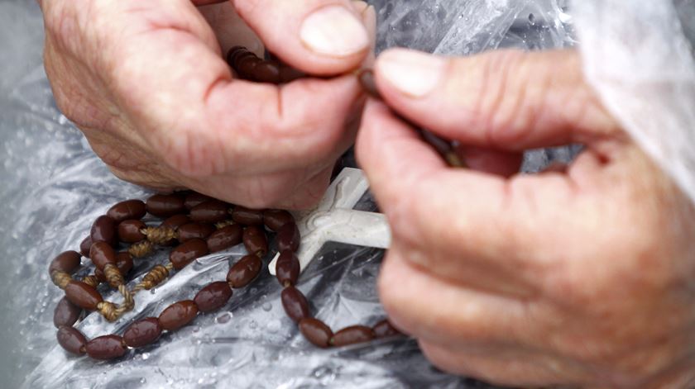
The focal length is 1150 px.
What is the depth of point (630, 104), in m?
0.230
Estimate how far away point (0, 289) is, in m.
0.339
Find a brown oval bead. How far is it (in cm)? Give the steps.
Position in the image: (352, 335)
Opposite edges: (333, 339), (373, 331)
Apparent size = √((373 - 333)² + (339 - 331)²) = 41 px
Real size ≈ 1.0 cm
Depth = focal length · real size / apparent size = 1150 · 1.0 / 41 = 28.0 cm
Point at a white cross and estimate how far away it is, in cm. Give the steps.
Position in the image: (339, 220)
Opposite edges: (268, 266), (368, 187)
Apparent size = √((368 - 268)² + (266 - 187)²) = 127 px
Real size ≈ 3.4 cm
Depth = focal length · real size / apparent size = 1150 · 3.4 / 127 = 30.8 cm
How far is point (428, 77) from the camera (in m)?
0.245
